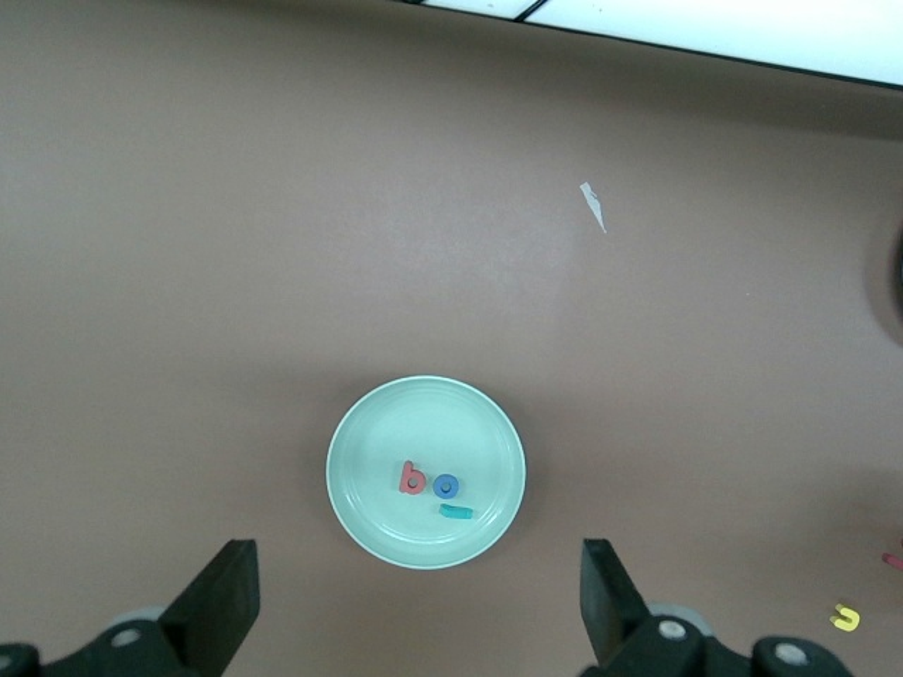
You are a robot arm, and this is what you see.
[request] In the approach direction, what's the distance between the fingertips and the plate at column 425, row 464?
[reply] The approach depth from the fingertips to the plate at column 425, row 464 is about 0.393m.
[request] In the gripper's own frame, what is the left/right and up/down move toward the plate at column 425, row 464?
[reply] To center the plate at column 425, row 464 on the tool axis, the gripper moves 0.022m to the left and 0.096m down.
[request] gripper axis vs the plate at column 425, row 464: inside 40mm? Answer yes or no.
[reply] No.
